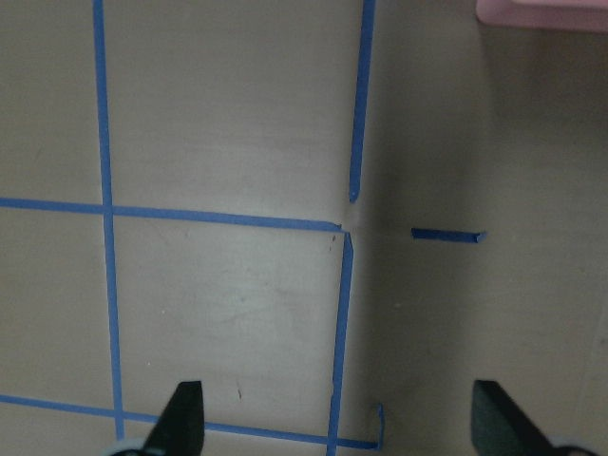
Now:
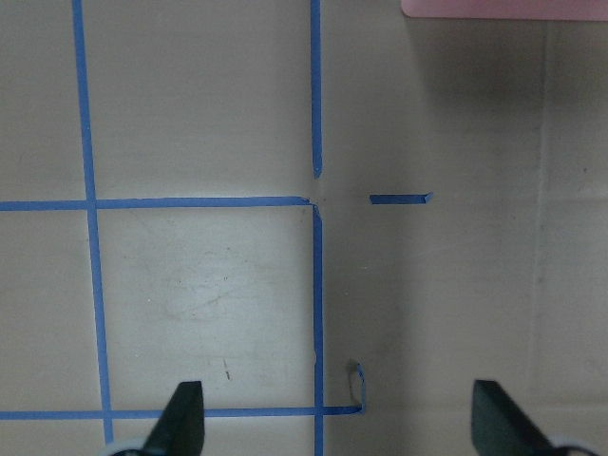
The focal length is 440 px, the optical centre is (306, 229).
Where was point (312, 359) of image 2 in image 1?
[328, 391]
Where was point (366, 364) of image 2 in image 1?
[386, 403]
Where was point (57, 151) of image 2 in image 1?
[72, 149]
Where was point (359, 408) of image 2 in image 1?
[375, 444]
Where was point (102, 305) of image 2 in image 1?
[116, 311]
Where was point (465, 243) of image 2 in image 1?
[517, 292]
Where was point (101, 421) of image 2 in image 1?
[113, 419]
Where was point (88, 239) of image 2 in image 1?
[104, 245]
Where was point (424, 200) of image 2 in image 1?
[475, 240]
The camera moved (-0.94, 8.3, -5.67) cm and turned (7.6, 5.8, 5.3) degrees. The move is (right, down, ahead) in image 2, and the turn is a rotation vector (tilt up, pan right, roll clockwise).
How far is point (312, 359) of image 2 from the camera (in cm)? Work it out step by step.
Match in image 1: (328, 391)
Lens distortion: small
Corrected for the turn = (328, 391) rotated by (-7.6, -5.8, -5.3) degrees = (302, 460)
Disparity in y = 460 - 359 = 101 px
Pixels from centre = 460 - 229 = 231 px
Depth = (focal length · move down - pixels from centre · move ahead) / disparity = (440 · 8.3 - 231 · (-5.67)) / 101 = (3652 - (-1309.77)) / 101 = 4961.77 / 101 = 49.1 cm
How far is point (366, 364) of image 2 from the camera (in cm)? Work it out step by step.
Match in image 1: (386, 403)
Lens distortion: small
Corrected for the turn = (386, 403) rotated by (-7.6, -5.8, -5.3) degrees = (363, 465)
Disparity in y = 465 - 364 = 101 px
Pixels from centre = 465 - 229 = 236 px
Depth = (focal length · move down - pixels from centre · move ahead) / disparity = (440 · 8.3 - 236 · (-5.67)) / 101 = (3652 - (-1338.12)) / 101 = 4990.12 / 101 = 49.4 cm
